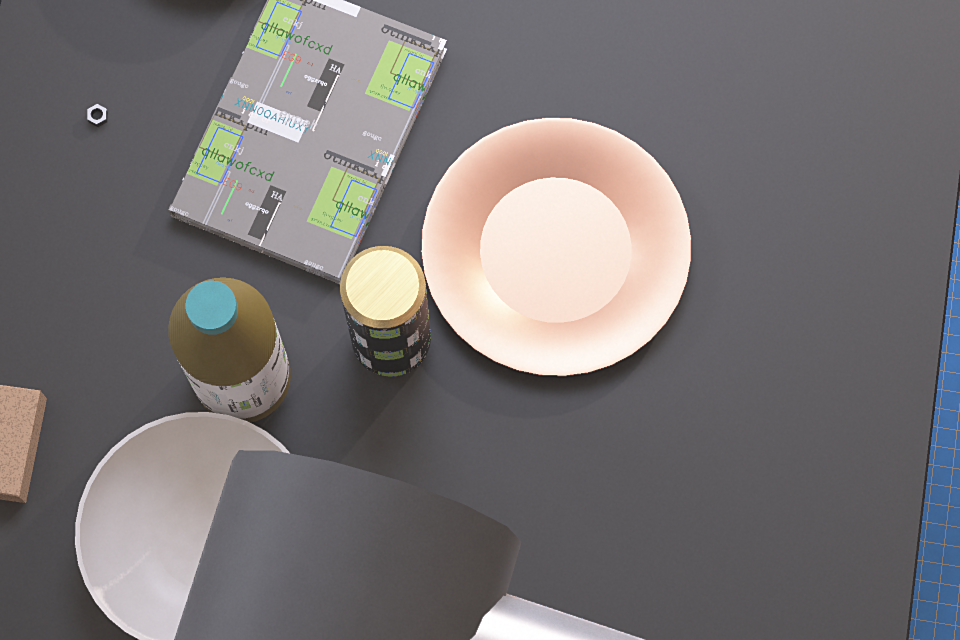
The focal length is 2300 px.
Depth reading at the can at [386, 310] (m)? 1.41
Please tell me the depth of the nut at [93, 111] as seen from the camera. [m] 1.59
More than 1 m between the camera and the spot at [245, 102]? Yes
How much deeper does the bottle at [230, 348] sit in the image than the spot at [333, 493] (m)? 0.62
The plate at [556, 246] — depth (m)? 1.56
